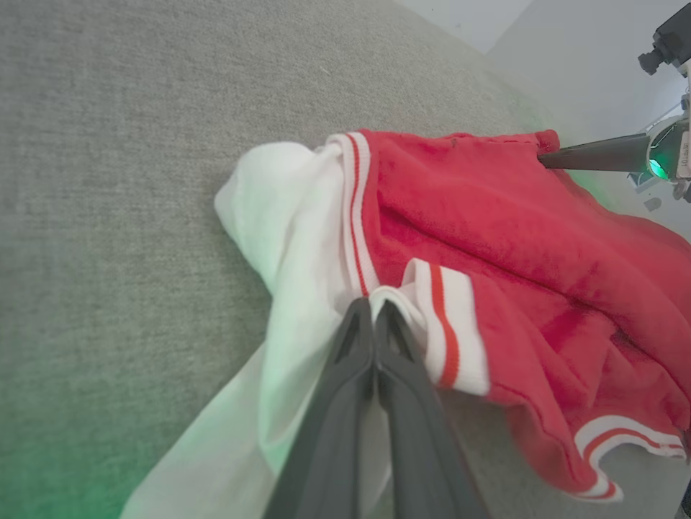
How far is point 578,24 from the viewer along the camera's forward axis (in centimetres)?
63.0

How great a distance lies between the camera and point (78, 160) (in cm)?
9.6

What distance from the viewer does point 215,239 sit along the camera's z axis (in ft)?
0.34

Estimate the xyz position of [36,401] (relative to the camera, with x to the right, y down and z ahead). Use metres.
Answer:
(-0.061, 0.028, 0.073)

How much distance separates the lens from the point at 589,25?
638mm

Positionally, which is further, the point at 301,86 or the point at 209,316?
the point at 301,86

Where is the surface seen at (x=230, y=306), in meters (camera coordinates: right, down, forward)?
(-0.031, 0.013, 0.098)

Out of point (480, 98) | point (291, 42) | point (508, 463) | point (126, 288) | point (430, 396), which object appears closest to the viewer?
point (430, 396)

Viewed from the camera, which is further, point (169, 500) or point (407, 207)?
point (407, 207)

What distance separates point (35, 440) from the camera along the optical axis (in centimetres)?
7.1

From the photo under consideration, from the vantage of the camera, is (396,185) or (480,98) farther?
(480,98)

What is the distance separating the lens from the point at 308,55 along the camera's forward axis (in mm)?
167

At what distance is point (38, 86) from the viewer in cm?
9.9

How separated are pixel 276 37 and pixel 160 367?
14.8cm

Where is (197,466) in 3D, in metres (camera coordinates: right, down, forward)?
(-0.032, 0.045, 0.080)

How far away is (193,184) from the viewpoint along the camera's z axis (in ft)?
0.35

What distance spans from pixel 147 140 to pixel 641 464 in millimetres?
280

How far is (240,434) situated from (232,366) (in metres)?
0.02

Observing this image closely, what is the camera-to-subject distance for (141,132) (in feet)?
0.35

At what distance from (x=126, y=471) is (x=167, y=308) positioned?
35 millimetres

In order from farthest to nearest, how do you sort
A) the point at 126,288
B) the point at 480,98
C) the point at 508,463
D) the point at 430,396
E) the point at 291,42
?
1. the point at 480,98
2. the point at 291,42
3. the point at 508,463
4. the point at 126,288
5. the point at 430,396

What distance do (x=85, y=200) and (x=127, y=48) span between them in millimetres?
62
